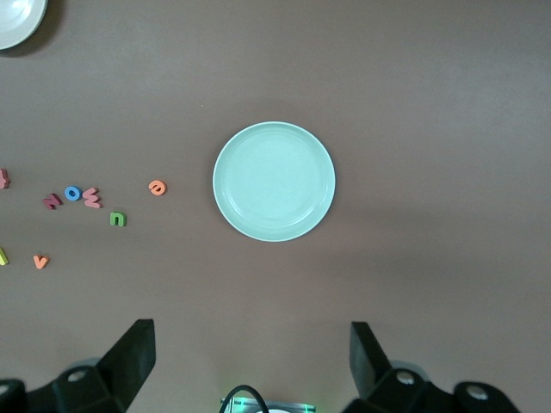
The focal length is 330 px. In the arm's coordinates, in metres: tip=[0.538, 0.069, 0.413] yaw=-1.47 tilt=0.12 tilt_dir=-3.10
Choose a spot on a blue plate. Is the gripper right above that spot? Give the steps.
Blue plate: at (274, 171)
Where the gripper would land: (270, 187)
Error right in the image ≈ 0.007 m
Error up in the image ≈ 0.027 m
Image right, in the arm's axes = (cos(yaw), sin(yaw)) = (cos(-1.47), sin(-1.47)) = (0.101, -0.995)
Image up, in the arm's axes = (-sin(yaw), cos(yaw)) = (0.995, 0.101)
Move = error right · image right + error up · image up = 0.007 · (0.101, -0.995) + 0.027 · (0.995, 0.101) = (0.028, -0.004) m
Goal = tip + move = (0.538, 0.069) + (0.028, -0.004) = (0.566, 0.065) m
Distance to move = √(0.028² + (-0.004)²) = 0.028 m
Lined up (within 0.02 m)? 0.028 ≥ 0.02, so no
